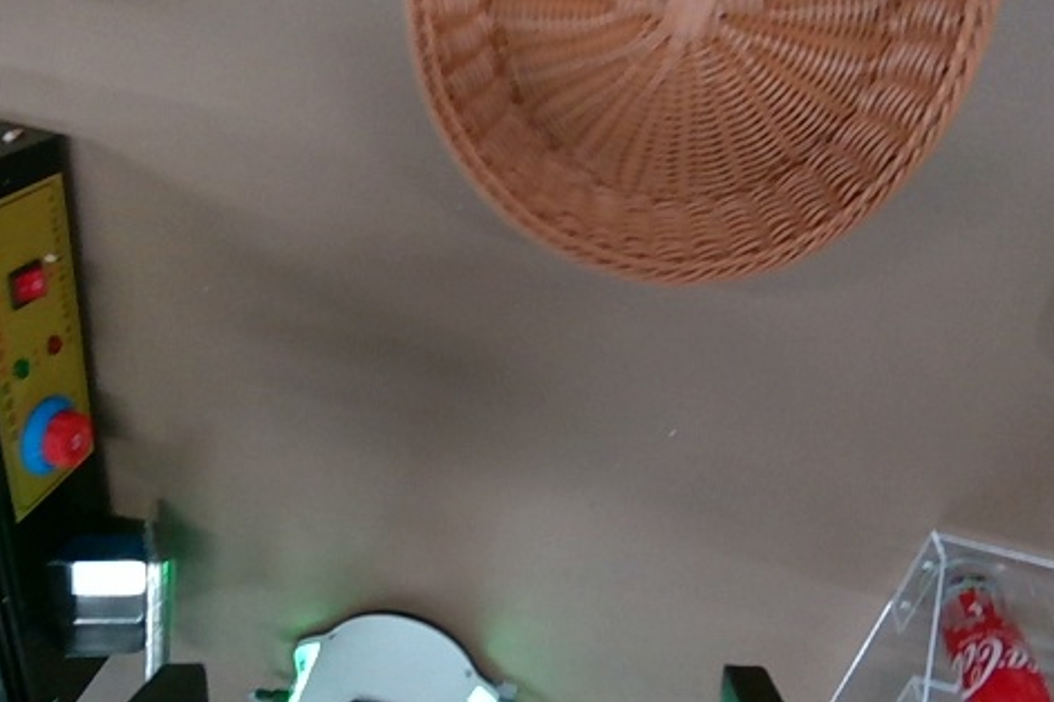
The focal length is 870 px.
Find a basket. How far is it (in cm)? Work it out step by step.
Position in the image: (692, 59)
Edge pixels: (419, 68), (974, 68)
Apparent size = 974 - 419 = 555 px
Actual size ≈ 28.6 cm
Depth = focal length · actual size / apparent size = 870 · 28.6 / 555 = 44.8 cm
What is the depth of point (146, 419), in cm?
68.7
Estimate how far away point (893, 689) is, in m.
0.69
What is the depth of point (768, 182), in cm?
52.0
